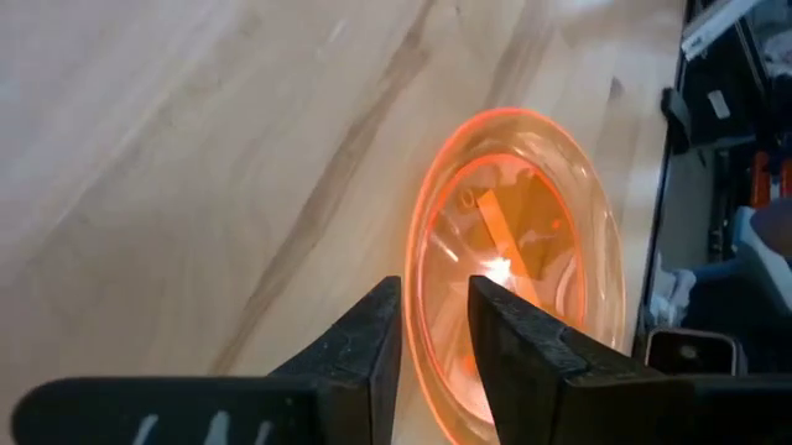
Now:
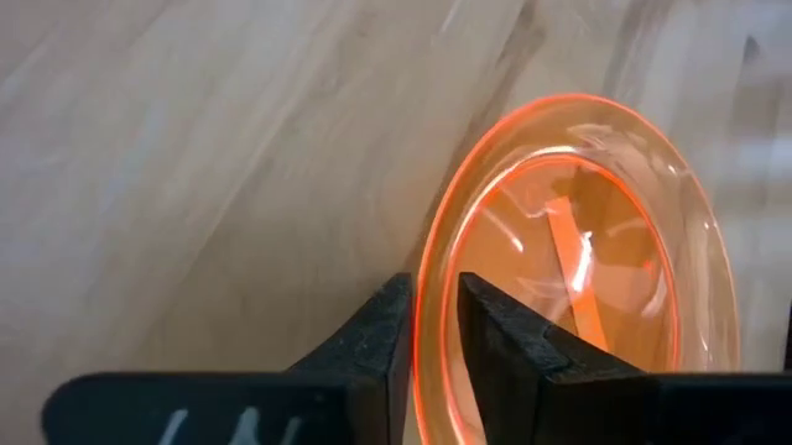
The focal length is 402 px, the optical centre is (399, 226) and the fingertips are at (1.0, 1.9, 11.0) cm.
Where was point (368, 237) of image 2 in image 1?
[240, 230]
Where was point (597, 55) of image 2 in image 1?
[478, 80]
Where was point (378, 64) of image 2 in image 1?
[260, 66]
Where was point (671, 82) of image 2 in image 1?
[546, 111]
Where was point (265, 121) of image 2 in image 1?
[135, 111]
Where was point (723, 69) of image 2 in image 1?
[593, 102]
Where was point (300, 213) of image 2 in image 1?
[169, 203]
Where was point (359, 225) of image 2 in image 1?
[231, 219]
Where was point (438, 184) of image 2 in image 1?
[316, 182]
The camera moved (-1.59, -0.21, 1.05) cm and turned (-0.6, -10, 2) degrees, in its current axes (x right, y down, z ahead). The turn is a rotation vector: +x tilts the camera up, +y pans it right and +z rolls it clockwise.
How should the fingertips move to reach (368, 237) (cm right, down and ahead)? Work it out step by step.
Match in image 1: (240, 230)
Lens distortion: small
With the camera's turn undone = (240, 230) rotated by (0.6, 10, -2) degrees = (317, 230)
Disparity in x = 317 - 368 = -51 px
Pixels from centre = 317 - 399 = -82 px
Depth = (focal length · move right - pixels from centre · move ahead) / disparity = (402 · (-1.59) - (-82) · 1.05) / (-51) = (-639.18 - (-86.1)) / (-51) = -553.08 / (-51) = 10.8 cm
Right of the camera = (x - centre x) · depth / focal length = (368 - 399) · 10.8 / 402 = -0.8 cm
Down from the camera = (y - centre y) · depth / focal length = (237 - 226) · 10.8 / 402 = 0.3 cm
Offset = (right, down, depth) - fingertips = (-0.8, 0.3, 10.8) - (1.0, 1.9, 11.0) = (-1.8, -1.6, -0.2) cm
Would closing now pinch that exact spot? maybe
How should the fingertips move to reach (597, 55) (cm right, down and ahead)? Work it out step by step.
Match in image 1: (478, 80)
Lens distortion: small
With the camera's turn undone = (478, 80) rotated by (0.6, 10, -2) degrees = (549, 64)
Disparity in x = 549 - 597 = -48 px
Pixels from centre = 549 - 399 = 150 px
Depth = (focal length · move right - pixels from centre · move ahead) / disparity = (402 · (-1.59) - 150 · 1.05) / (-48) = (-639.18 - 157.5) / (-48) = -796.68 / (-48) = 16.6 cm
Right of the camera ≈ 8.3 cm
Down from the camera ≈ -7.2 cm
Offset = (right, down, depth) - fingertips = (8.3, -7.2, 16.6) - (1.0, 1.9, 11.0) = (7.3, -9.1, 5.6) cm
Would closing now pinch that exact spot? no
